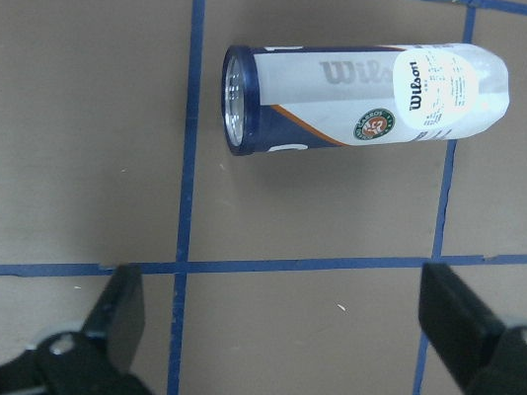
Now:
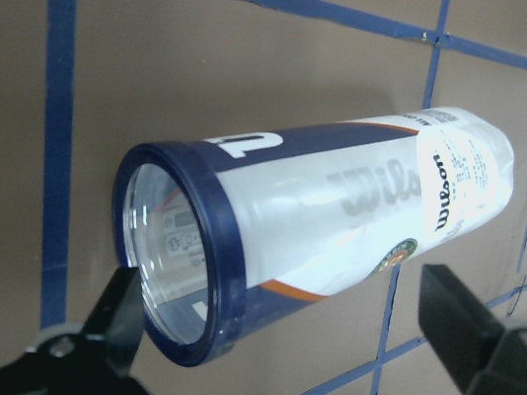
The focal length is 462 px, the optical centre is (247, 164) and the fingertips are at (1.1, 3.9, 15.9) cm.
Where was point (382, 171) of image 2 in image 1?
[361, 64]
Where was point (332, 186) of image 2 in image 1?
[321, 67]
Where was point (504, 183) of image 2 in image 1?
[487, 91]
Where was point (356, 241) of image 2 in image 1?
[334, 98]
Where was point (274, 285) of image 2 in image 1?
[278, 108]
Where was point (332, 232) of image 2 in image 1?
[316, 89]
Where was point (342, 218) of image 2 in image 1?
[325, 84]
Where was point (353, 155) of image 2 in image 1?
[343, 55]
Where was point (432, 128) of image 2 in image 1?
[421, 49]
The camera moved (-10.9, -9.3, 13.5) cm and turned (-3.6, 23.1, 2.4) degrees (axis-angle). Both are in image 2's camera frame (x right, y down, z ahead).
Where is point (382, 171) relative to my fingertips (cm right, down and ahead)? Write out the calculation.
Same point in image 1: (361, 64)
Lens distortion: small
Without the rotation = (361, 64) rotated by (3.6, -23.1, -2.4) degrees = (167, 34)
Disparity in x = 167 - 382 = -215 px
Pixels from centre = 167 - 247 = -80 px
Depth = (focal length × move right - pixels from centre × move ahead) / disparity = (462 × (-10.9) - (-80) × 13.5) / (-215) = (-5035.8 - (-1080)) / (-215) = -3955.8 / (-215) = 18.4 cm
Right of the camera = (x - centre x) × depth / focal length = (382 - 247) × 18.4 / 462 = 5.4 cm
Down from the camera = (y - centre y) × depth / focal length = (171 - 164) × 18.4 / 462 = 0.3 cm
From the fingertips = (right, down, depth) - fingertips = (5.4, 0.3, 18.4) - (1.1, 3.9, 15.9) = (4.3, -3.6, 2.5) cm
Between the fingers? no
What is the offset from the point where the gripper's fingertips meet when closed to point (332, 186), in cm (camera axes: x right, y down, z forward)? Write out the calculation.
Same point in image 1: (321, 67)
Lens distortion: small
Without the rotation = (321, 67) rotated by (3.6, -23.1, -2.4) degrees = (126, 35)
Disparity in x = 126 - 332 = -206 px
Pixels from centre = 126 - 247 = -121 px
Depth = (focal length × move right - pixels from centre × move ahead) / disparity = (462 × (-10.9) - (-121) × 13.5) / (-206) = (-5035.8 - (-1633.5)) / (-206) = -3402.3 / (-206) = 16.5 cm
Right of the camera = (x - centre x) × depth / focal length = (332 - 247) × 16.5 / 462 = 3.0 cm
Down from the camera = (y - centre y) × depth / focal length = (186 - 164) × 16.5 / 462 = 0.8 cm
From the fingertips = (right, down, depth) - fingertips = (3.0, 0.8, 16.5) - (1.1, 3.9, 15.9) = (1.9, -3.1, 0.6) cm
Between the fingers? no
